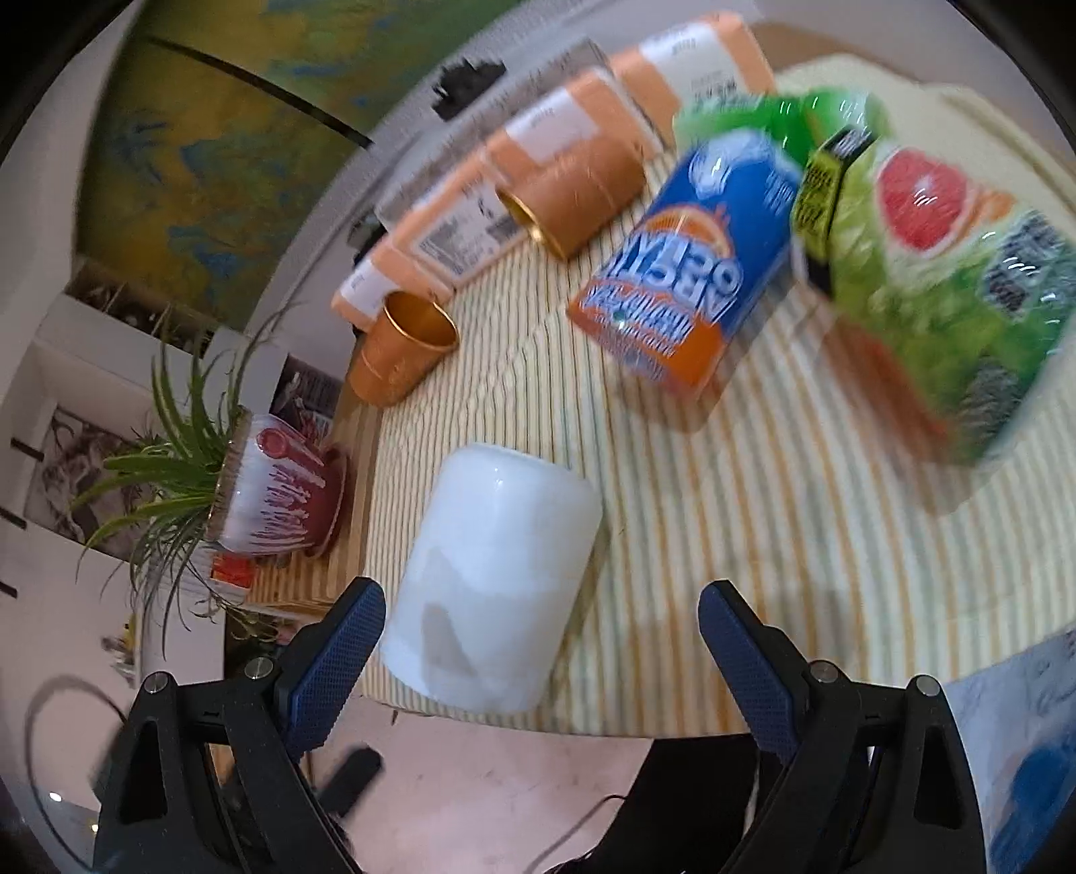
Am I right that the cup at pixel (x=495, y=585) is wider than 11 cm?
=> No
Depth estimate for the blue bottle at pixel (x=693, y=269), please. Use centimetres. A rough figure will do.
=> Around 13 cm
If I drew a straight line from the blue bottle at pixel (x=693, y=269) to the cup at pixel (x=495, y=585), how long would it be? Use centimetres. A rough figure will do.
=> Around 14 cm
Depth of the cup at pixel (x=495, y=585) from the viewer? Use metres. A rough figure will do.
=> Around 0.15 m
